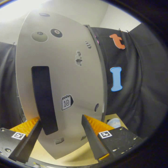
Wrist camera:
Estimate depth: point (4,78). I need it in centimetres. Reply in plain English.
Looking through the camera, point (4,78) is about 54.4cm away.
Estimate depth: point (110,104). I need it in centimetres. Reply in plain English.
Looking through the camera, point (110,104) is about 92.7cm away.
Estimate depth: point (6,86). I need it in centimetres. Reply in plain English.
Looking through the camera, point (6,86) is about 57.2cm away.
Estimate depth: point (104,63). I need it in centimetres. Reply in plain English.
Looking through the camera, point (104,63) is about 83.7cm away.
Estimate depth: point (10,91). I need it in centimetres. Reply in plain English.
Looking through the camera, point (10,91) is about 63.3cm away.
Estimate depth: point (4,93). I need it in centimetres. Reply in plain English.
Looking through the camera, point (4,93) is about 54.1cm away.
